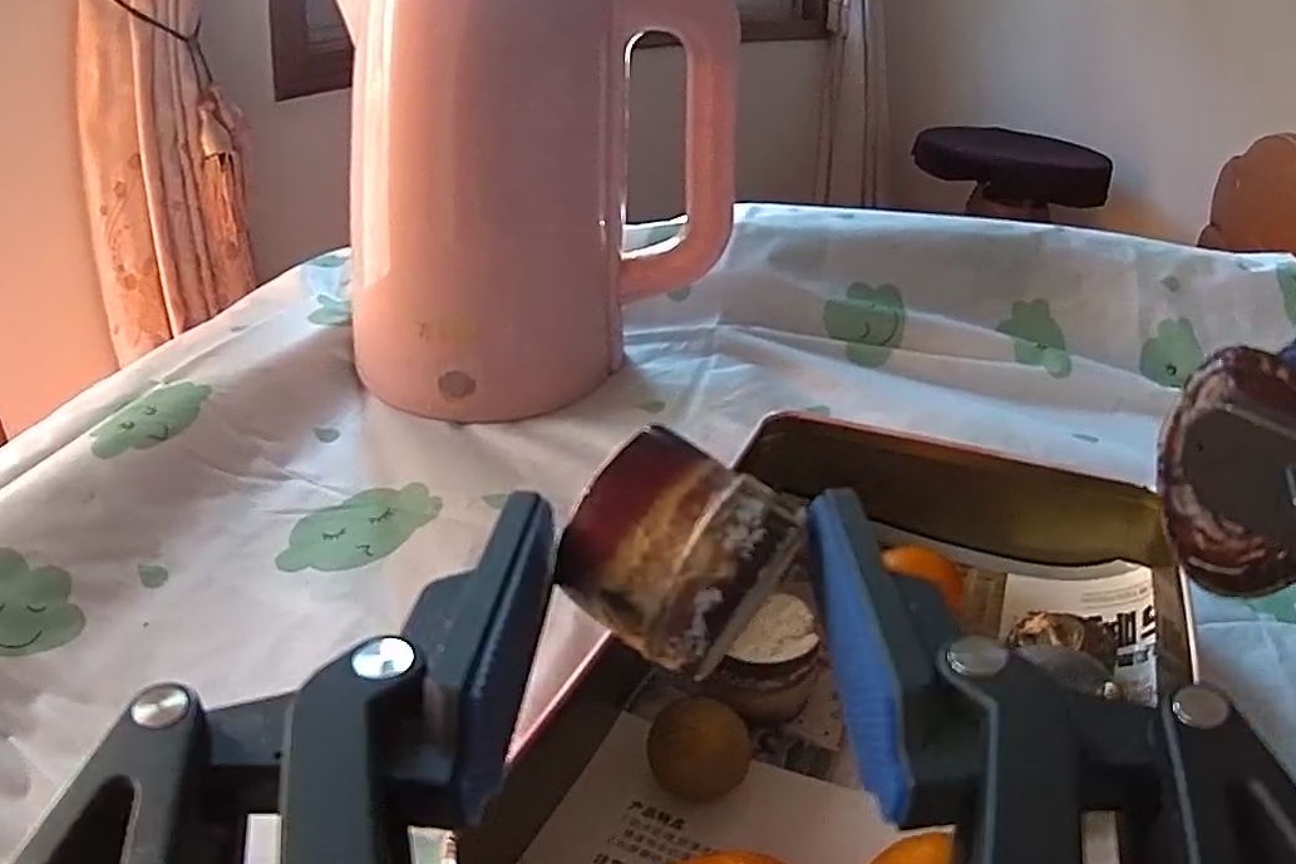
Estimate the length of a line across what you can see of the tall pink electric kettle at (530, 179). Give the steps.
Physical size ≈ 18.2 cm
Opposite edges: (351, 185), (732, 173)
Apparent size = √((732 − 351)² + (185 − 173)²) = 381 px
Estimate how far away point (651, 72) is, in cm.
162.9
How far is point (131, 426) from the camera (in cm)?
26.6
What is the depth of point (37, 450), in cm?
23.8
